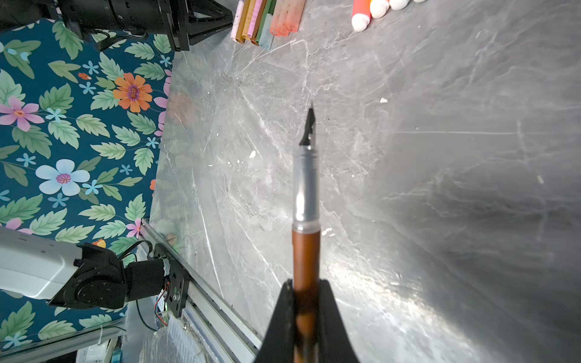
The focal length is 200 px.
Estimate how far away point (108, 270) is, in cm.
32.2
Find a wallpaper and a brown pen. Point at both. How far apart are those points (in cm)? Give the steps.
Wallpaper: at (83, 101), depth ~ 54.3 cm
Brown pen: at (301, 261), depth ~ 7.7 cm
Gap in the image plane ~ 62.7 cm
Depth gap = 54.3 - 7.7 = 46.6 cm
Total distance = sqrt(gap in the image plane**2 + depth gap**2) = sqrt(62.7**2 + 46.6**2) = 78.1 cm
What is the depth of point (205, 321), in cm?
30.8
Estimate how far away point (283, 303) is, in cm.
7.6
